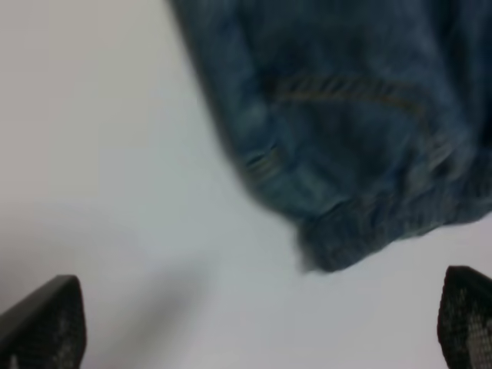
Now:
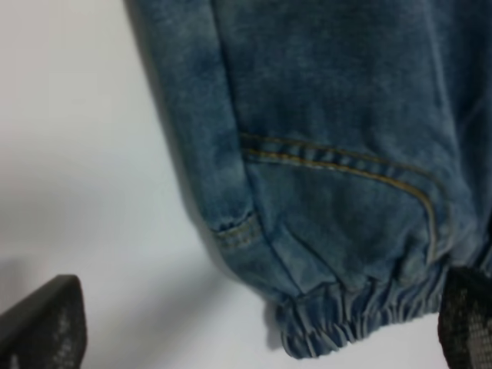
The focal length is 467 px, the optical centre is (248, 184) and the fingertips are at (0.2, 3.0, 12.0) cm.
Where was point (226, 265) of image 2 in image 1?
[260, 197]
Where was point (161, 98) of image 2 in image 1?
[196, 58]
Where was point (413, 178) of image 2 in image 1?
[403, 94]
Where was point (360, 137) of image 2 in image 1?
[355, 62]
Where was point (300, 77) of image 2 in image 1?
[300, 21]
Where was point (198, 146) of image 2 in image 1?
[228, 92]
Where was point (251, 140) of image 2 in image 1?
[268, 83]
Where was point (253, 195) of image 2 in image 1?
[275, 130]
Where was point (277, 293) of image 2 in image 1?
[304, 216]
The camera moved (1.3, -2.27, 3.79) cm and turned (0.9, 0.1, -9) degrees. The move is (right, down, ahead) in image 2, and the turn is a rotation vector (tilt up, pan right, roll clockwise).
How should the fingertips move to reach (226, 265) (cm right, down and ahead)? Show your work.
Same point in image 1: (260, 197)
Lens distortion: small
With the camera's turn undone = (260, 197) rotated by (-0.9, -0.1, 9) degrees = (256, 206)
Shift in y = 206 - 265 = -59 px
Pixels from centre = 206 - 184 = 22 px
Depth = (focal length × move down - pixels from centre × move ahead) / shift = (467 × (-2.27) - 22 × 3.79) / (-59) = (-1060.09 - 83.38) / (-59) = -1143.47 / (-59) = 19.4 cm
Right of the camera = (x - centre x) × depth / focal length = (226 - 248) × 19.4 / 467 = -0.9 cm
Down from the camera = (y - centre y) × depth / focal length = (265 - 184) × 19.4 / 467 = 3.4 cm
From the fingertips = (right, down, depth) - fingertips = (-0.9, 3.4, 19.4) - (0.2, 3.0, 12.0) = (-1.1, 0.4, 7.4) cm
Between the fingers? no
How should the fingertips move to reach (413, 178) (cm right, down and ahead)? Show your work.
Same point in image 1: (403, 94)
Lens distortion: small
With the camera's turn undone = (403, 94) rotated by (-0.9, -0.1, 9) degrees = (413, 127)
Shift in y = 127 - 178 = -51 px
Pixels from centre = 127 - 184 = -57 px
Depth = (focal length × move down - pixels from centre × move ahead) / shift = (467 × (-2.27) - (-57) × 3.79) / (-51) = (-1060.09 - (-216.03)) / (-51) = -844.06 / (-51) = 16.6 cm
Right of the camera = (x - centre x) × depth / focal length = (413 - 248) × 16.6 / 467 = 5.9 cm
Down from the camera = (y - centre y) × depth / focal length = (178 - 184) × 16.6 / 467 = -0.2 cm
From the fingertips = (right, down, depth) - fingertips = (5.9, -0.2, 16.6) - (0.2, 3.0, 12.0) = (5.7, -3.2, 4.6) cm
Between the fingers? no
